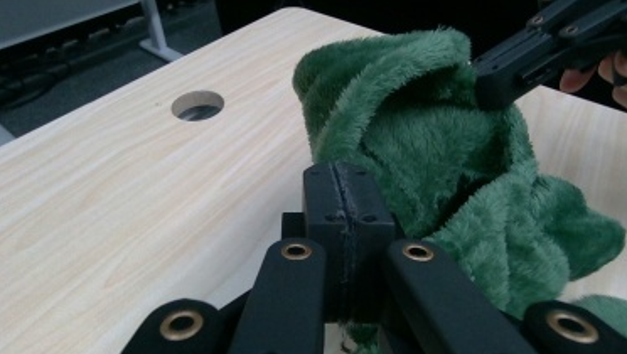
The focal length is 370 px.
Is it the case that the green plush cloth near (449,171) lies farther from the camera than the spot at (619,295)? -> no
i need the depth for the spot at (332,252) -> 0.082 metres
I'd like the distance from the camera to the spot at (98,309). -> 0.207 metres
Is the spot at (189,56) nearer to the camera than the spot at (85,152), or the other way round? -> the spot at (85,152)
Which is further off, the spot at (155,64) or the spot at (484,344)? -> the spot at (155,64)
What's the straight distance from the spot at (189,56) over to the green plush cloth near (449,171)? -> 0.339 metres
